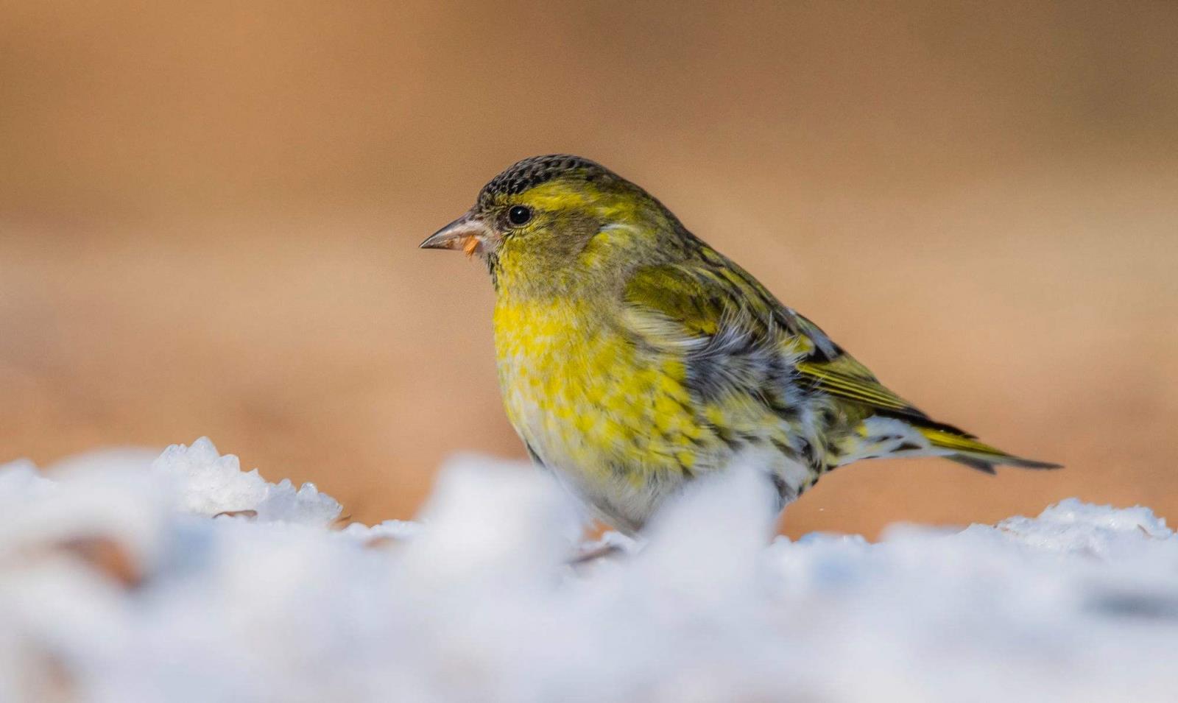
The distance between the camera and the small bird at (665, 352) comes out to 28.7 centimetres.
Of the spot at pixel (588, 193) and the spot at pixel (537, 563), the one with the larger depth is the spot at pixel (588, 193).
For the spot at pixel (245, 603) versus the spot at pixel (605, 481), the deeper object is the spot at pixel (605, 481).
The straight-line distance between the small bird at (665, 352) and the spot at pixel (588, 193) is 4.2 centimetres.
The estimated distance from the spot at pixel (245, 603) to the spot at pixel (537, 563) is 3.0 centimetres.
